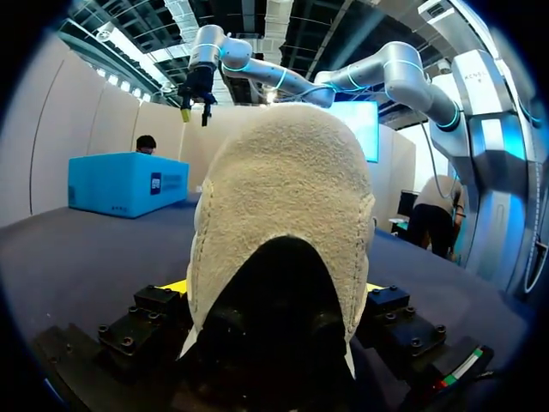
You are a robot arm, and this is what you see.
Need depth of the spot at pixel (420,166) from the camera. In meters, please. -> about 2.243 meters
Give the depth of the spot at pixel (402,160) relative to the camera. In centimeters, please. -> about 221.0 centimeters
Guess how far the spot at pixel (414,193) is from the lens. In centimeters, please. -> about 191.9 centimeters
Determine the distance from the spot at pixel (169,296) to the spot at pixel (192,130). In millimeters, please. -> about 2845 millimeters
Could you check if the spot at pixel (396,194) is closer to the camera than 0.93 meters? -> no
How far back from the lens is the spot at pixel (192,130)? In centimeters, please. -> about 234.7 centimeters
